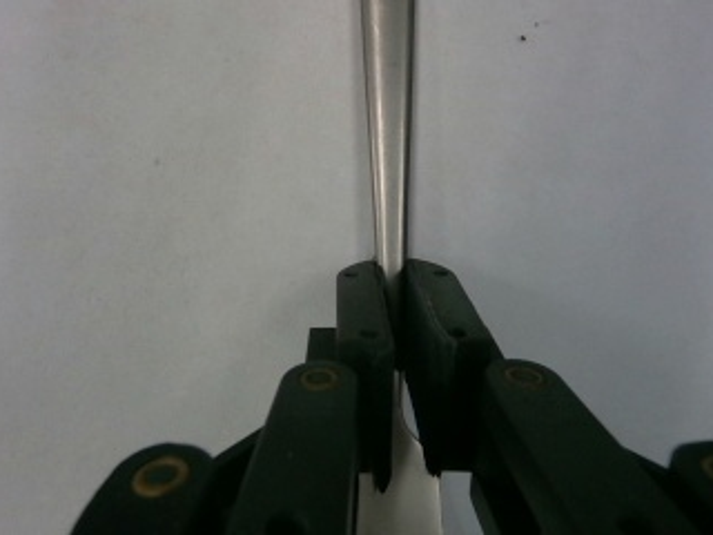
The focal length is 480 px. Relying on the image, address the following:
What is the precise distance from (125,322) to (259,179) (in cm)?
4.5

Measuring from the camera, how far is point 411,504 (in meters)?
0.094

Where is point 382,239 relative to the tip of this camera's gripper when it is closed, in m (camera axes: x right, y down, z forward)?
(-0.004, -0.012, -0.011)

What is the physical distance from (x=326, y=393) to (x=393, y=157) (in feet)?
0.191

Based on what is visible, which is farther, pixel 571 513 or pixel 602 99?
pixel 602 99

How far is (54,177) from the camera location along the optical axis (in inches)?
4.30

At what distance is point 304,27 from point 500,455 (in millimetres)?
95

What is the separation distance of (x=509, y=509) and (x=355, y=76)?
0.086 metres

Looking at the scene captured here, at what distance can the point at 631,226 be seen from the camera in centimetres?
10.9

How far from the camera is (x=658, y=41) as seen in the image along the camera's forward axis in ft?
0.353

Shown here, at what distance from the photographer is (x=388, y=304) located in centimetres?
9.6

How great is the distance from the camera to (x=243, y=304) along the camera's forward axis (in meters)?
0.110

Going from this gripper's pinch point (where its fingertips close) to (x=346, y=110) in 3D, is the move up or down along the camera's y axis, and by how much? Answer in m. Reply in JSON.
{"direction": "up", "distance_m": 0.041}

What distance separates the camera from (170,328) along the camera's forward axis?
11.0 cm

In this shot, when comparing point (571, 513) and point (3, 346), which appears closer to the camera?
point (571, 513)

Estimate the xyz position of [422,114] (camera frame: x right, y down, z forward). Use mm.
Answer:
(14, -33, 104)

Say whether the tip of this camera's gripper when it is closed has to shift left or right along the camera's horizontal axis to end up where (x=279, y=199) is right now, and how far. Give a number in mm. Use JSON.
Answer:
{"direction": "left", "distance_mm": 26}

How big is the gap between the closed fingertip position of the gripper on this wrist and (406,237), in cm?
1.6

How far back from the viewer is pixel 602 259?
109mm

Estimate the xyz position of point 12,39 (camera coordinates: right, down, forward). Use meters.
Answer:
(-0.079, -0.052, 0.108)

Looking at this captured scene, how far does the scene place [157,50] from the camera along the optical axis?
0.108 meters

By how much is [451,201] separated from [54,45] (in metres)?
0.097

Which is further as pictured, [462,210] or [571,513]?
[462,210]

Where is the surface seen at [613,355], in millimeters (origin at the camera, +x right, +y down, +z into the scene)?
(58, 20, 109)

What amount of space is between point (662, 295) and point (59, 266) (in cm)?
13.8
